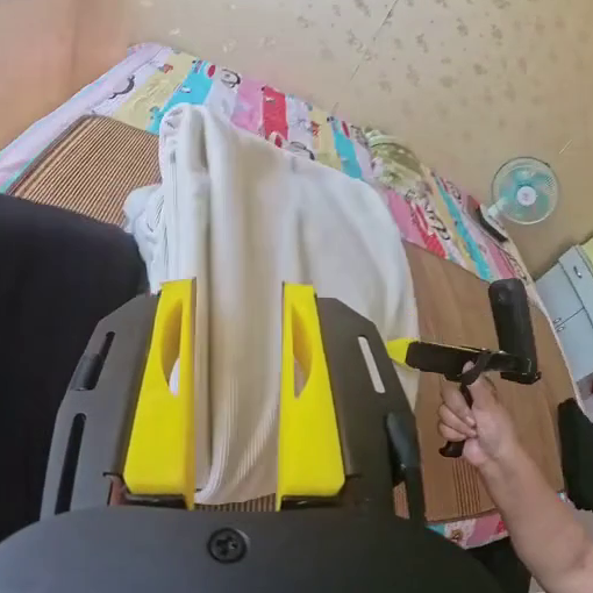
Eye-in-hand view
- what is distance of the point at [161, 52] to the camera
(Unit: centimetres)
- 116.1 centimetres
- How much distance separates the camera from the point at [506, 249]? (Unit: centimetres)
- 166.9 centimetres
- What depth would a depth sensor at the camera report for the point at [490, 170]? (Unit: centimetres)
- 175.2 centimetres
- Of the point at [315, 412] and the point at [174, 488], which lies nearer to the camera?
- the point at [174, 488]
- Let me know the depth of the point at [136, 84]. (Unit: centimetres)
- 89.6 centimetres
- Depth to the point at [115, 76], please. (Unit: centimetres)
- 88.0 centimetres
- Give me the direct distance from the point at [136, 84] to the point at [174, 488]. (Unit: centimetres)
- 124.8 centimetres
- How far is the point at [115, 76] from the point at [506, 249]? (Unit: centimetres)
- 203.9 centimetres
